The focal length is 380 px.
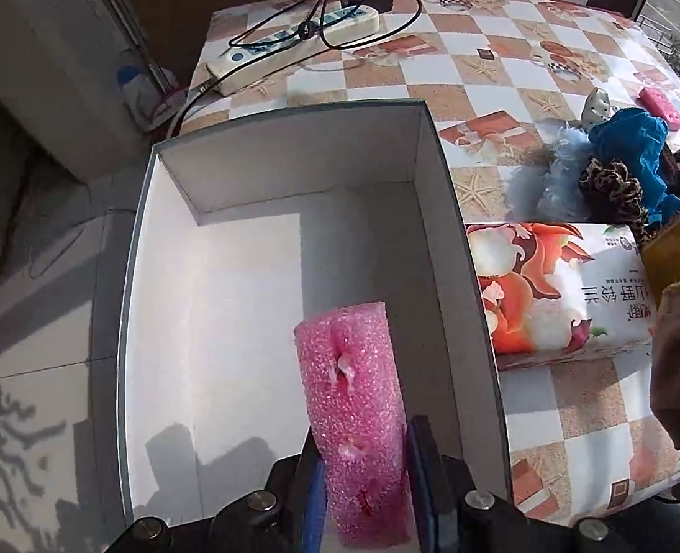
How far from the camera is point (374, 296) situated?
290 mm

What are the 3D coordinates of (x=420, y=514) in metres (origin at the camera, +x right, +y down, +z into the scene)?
(0.018, 0.053, 0.073)

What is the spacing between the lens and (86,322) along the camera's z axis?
3.065 feet

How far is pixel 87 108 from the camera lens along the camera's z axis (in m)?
0.880

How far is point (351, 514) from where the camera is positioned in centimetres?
8.6

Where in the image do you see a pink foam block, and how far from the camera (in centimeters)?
[356, 424], 8.9 centimeters

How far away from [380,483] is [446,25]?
560mm

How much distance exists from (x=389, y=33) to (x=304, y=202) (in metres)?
0.298

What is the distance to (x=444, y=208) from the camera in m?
0.232

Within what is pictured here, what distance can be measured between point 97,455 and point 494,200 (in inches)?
41.73

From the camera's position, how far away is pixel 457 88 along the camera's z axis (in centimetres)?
38.1

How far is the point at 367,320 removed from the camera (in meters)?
0.098

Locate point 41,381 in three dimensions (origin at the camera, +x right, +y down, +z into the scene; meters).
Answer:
(-0.940, 0.279, 0.884)

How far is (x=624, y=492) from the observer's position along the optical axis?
20.3 centimetres

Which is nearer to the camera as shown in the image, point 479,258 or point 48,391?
point 479,258

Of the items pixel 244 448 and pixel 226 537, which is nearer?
pixel 226 537

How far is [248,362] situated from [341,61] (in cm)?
36.2
